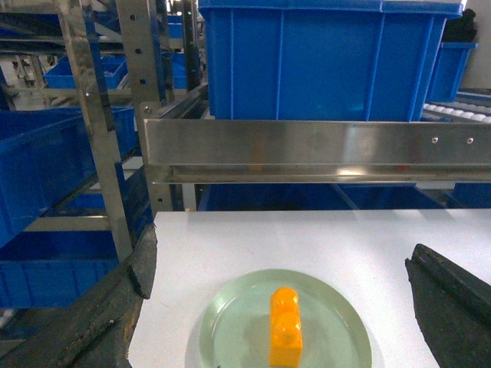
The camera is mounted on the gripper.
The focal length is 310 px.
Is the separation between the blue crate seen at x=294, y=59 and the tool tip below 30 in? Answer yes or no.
yes

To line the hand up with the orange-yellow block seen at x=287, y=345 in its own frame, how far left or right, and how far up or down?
right by 1.0 in, down by 8.3 in

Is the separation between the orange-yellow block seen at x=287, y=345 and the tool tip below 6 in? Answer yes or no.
no

